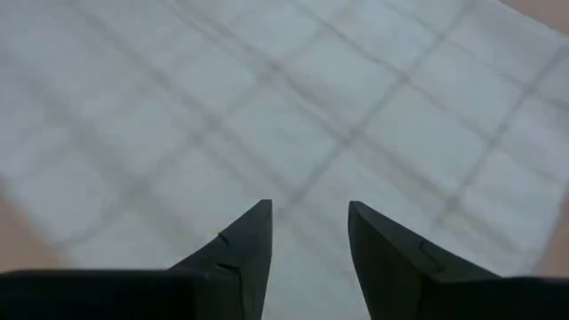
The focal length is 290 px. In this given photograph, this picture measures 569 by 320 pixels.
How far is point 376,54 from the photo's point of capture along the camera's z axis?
0.25 metres

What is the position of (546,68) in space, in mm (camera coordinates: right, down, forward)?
(225, -81, 247)

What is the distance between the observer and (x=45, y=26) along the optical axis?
0.25 m

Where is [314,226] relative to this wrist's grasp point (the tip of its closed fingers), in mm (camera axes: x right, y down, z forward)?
(8, 23, 75)

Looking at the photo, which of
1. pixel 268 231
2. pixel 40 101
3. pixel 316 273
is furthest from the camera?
pixel 40 101

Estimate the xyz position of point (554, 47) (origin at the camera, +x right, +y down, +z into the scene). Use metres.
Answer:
(0.241, -0.102, 0.257)

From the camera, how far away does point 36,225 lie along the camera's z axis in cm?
18.2

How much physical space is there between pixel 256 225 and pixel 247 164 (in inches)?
4.86

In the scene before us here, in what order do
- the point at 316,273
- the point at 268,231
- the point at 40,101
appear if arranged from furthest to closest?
the point at 40,101 → the point at 316,273 → the point at 268,231

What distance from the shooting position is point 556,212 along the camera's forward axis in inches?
7.80

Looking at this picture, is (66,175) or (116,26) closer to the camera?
(66,175)

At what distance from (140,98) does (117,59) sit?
0.05 m

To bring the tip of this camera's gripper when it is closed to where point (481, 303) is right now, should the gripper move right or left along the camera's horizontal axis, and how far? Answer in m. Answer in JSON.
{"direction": "right", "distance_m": 0.019}

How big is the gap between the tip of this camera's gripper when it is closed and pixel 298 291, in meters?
0.08

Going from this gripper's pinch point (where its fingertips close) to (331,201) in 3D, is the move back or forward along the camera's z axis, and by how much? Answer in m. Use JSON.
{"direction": "forward", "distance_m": 0.082}

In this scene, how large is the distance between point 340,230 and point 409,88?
132 millimetres

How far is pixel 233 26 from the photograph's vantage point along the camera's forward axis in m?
0.25

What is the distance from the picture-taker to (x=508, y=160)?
0.693 ft

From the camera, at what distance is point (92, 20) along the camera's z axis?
0.25 m

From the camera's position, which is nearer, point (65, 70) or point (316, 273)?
point (316, 273)

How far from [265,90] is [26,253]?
7.45 inches

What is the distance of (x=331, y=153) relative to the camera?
205 mm

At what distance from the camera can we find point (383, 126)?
0.713 feet

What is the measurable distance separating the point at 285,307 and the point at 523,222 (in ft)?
0.56

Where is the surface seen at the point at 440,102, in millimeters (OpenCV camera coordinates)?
(124, -47, 229)

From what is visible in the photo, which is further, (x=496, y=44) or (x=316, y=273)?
(x=496, y=44)

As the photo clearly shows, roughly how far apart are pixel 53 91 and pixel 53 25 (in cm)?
7.2
